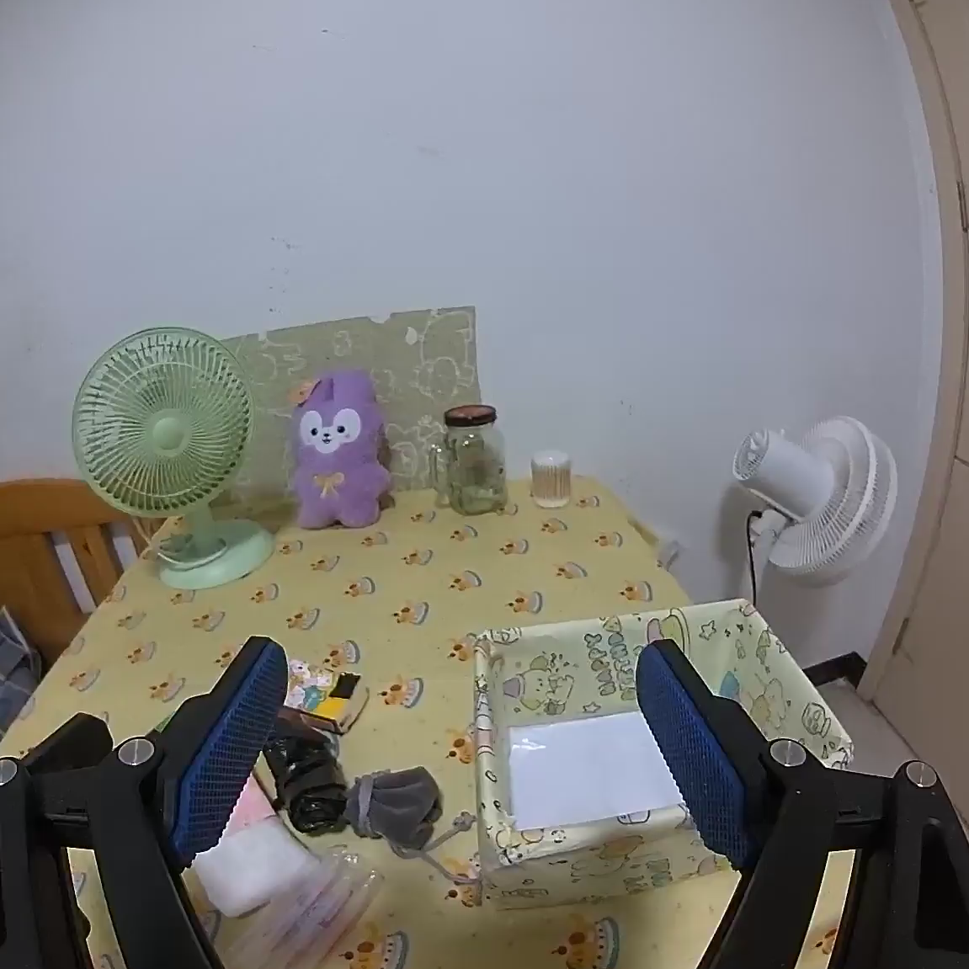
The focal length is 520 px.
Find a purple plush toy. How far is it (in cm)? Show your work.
Position in the image: (340, 479)
Endpoints: (339, 370), (343, 524)
Span in pixels = √((343 - 339)² + (524 - 370)²) = 154 px
Physical span ≈ 22.3 cm
Depth = focal length × physical span / span in pixels = 520 × 22.3 / 154 = 75.3 cm
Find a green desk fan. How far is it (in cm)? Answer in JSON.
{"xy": [162, 414], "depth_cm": 47.6}
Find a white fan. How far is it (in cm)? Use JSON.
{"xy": [827, 490], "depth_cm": 66.0}
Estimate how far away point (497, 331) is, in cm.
74.5
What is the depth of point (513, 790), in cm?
30.8
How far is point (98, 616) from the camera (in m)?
0.536
